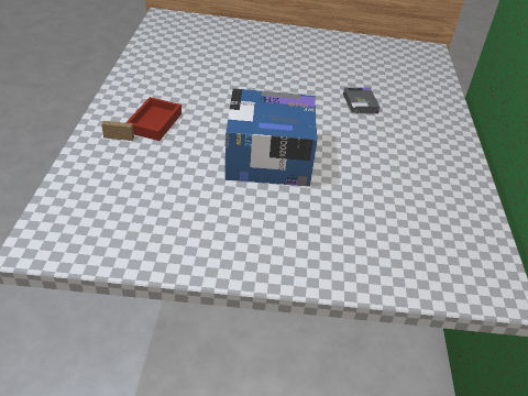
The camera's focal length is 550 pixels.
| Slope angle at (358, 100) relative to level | 1° |
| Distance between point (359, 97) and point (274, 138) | 33.3 cm |
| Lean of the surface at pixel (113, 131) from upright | 1° |
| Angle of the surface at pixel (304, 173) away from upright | 0° |
